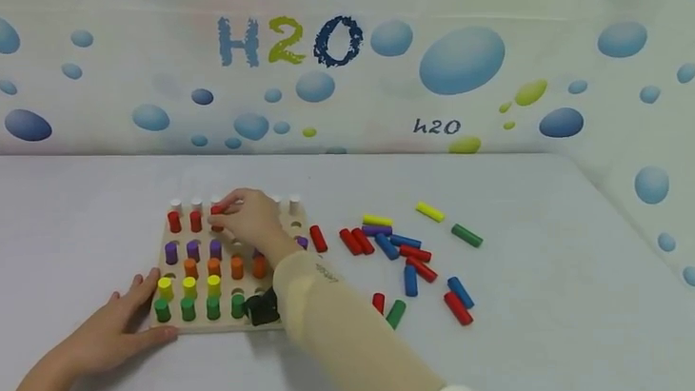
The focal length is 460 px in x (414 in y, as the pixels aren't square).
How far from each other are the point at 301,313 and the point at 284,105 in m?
0.40

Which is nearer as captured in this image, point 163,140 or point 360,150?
point 163,140

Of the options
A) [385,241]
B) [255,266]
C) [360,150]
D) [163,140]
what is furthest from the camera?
[360,150]

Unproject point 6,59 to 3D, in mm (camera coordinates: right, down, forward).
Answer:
(-464, -201, 546)

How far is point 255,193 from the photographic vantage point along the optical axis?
548mm

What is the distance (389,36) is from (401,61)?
2.09 inches

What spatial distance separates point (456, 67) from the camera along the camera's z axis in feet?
2.25

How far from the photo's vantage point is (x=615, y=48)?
702 mm

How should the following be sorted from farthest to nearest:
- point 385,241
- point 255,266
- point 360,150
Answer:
1. point 360,150
2. point 385,241
3. point 255,266

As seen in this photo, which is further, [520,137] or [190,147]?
[520,137]

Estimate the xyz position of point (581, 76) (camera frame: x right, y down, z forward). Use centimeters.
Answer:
(36.7, -21.1, 75.3)

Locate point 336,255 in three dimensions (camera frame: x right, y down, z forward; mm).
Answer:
(-16, 85, 614)

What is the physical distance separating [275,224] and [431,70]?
36.0 cm

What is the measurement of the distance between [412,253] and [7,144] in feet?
2.10

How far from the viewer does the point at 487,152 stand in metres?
0.84

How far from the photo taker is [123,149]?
27.64 inches

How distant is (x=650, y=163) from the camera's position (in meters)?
0.72

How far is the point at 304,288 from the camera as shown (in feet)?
1.32

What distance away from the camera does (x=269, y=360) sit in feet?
1.64

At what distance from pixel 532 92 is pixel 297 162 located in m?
0.40

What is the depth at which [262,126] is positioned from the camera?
0.72 metres

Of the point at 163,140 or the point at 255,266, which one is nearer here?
the point at 255,266

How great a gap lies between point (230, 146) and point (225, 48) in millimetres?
213
